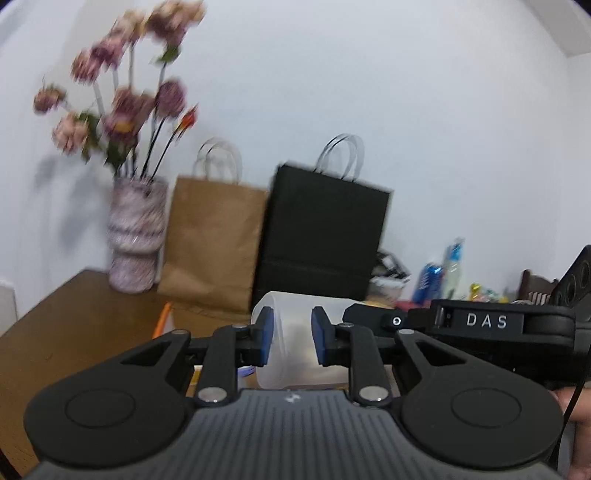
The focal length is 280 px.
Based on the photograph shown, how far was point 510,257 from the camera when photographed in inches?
34.45

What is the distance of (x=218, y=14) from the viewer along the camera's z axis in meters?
0.49

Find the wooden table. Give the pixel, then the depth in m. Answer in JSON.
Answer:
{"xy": [74, 314], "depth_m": 0.357}

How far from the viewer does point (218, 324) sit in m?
0.41

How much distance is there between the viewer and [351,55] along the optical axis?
1.923 feet

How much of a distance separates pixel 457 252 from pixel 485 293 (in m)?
0.22

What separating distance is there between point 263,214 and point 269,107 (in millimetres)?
255

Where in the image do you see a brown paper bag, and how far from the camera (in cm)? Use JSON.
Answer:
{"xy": [214, 240], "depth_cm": 56.3}

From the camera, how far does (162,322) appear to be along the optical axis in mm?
322

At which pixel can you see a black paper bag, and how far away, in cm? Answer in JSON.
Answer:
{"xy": [325, 233], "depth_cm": 56.7}

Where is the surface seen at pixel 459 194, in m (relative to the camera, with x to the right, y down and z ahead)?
(0.520, -0.162, 0.747)

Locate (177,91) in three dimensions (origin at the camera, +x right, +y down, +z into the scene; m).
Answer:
(-0.193, -0.257, 0.376)

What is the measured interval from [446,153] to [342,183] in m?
0.41

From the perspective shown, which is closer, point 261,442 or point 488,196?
point 261,442

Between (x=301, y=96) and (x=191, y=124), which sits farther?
(x=301, y=96)

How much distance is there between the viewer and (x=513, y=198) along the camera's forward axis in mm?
812

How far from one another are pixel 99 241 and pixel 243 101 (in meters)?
0.49

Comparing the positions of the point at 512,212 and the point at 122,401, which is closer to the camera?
the point at 122,401

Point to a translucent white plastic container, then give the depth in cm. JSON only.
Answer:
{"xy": [295, 332], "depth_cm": 14.3}

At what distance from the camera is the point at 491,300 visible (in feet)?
2.58

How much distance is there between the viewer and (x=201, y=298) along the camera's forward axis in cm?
55.9
